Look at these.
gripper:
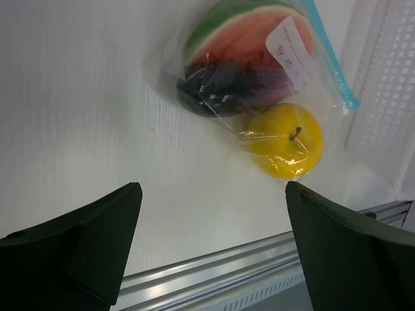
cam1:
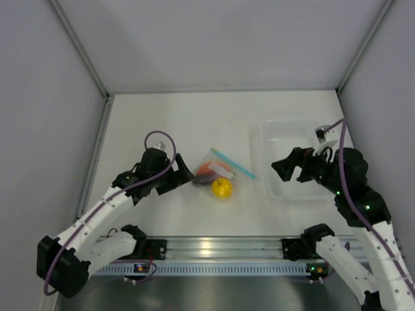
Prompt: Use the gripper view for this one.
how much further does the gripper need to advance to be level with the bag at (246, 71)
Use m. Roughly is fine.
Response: 0.12 m

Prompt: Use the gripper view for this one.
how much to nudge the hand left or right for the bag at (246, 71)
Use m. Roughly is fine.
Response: right 0.03 m

